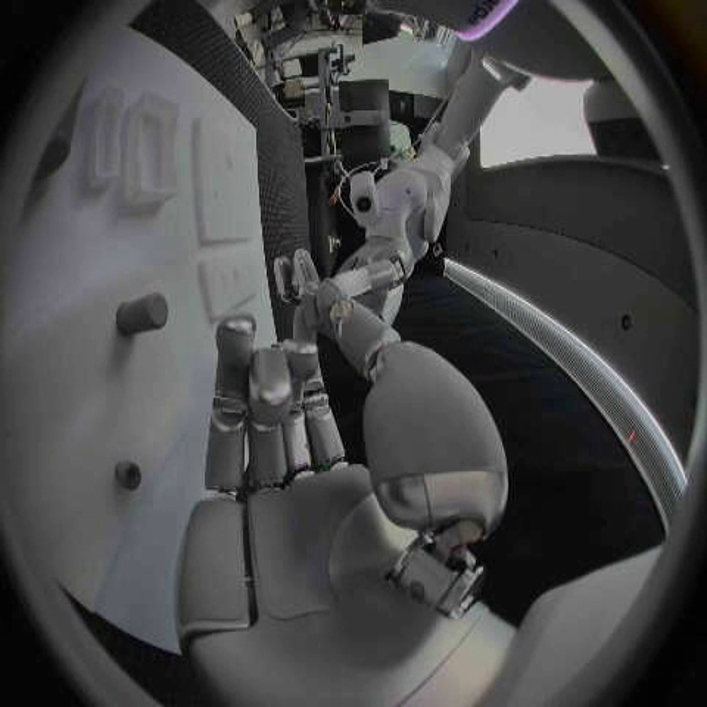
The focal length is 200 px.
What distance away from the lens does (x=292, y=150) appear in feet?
1.399

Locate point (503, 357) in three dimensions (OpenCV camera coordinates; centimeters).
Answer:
(117.0, 2.2, 122.7)

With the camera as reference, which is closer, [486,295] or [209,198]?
[209,198]

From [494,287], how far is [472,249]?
0.532 meters

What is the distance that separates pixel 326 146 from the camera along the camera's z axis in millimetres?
949

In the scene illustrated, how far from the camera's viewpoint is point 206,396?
171 mm

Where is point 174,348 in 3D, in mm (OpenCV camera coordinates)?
(-141, -3, 125)

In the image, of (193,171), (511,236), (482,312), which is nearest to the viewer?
(193,171)

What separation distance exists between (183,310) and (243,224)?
15.0 cm

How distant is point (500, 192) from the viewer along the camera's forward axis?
1285 mm

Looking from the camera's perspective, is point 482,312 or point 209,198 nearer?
point 209,198

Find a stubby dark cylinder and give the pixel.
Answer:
[142, 312]

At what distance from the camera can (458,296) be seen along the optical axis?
213.2 centimetres

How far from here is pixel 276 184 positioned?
347 millimetres

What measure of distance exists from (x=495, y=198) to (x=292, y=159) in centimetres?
198.8

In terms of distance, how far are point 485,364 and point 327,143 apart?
1.578m

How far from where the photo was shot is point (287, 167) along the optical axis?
1.327 feet

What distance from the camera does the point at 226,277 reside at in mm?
199
